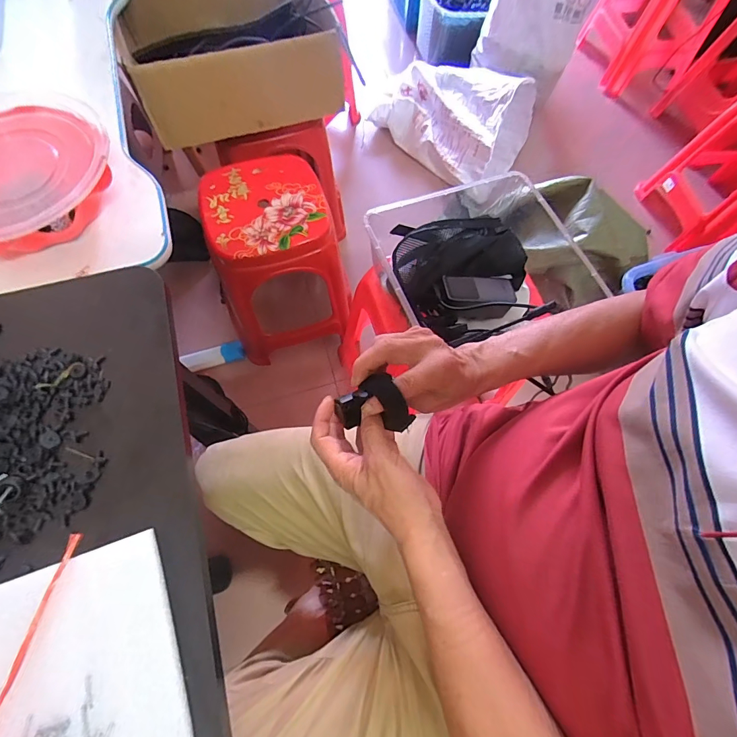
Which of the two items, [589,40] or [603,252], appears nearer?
[603,252]

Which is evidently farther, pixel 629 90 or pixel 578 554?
pixel 629 90

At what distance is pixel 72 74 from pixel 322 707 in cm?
95.0

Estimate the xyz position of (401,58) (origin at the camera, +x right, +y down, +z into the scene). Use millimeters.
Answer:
(158, -1498, 1851)

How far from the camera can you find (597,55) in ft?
6.124

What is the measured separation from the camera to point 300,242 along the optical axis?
2.611 feet

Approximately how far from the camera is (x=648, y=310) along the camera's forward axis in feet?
1.248

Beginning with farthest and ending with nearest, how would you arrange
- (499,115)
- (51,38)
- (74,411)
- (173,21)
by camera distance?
(499,115) → (173,21) → (51,38) → (74,411)

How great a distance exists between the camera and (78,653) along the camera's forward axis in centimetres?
26.3

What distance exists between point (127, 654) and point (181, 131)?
0.919m

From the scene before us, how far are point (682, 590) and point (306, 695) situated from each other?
0.352 m

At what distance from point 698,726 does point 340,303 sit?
3.064ft

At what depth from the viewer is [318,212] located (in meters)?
0.824

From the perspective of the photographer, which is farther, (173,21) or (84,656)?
(173,21)

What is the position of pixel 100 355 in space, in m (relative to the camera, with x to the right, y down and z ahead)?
(-0.246, -0.012, 0.351)

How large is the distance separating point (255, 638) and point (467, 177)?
1.520m

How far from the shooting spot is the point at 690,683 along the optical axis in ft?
0.666

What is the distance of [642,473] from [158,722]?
1.167ft

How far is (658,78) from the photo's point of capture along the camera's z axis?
1.795 meters

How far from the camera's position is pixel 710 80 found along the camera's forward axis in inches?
68.93

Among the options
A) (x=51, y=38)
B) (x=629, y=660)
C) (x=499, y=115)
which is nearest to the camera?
(x=629, y=660)

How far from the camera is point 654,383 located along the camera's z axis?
25.6 cm

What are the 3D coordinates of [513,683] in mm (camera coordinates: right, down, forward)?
(102, 221, 269)
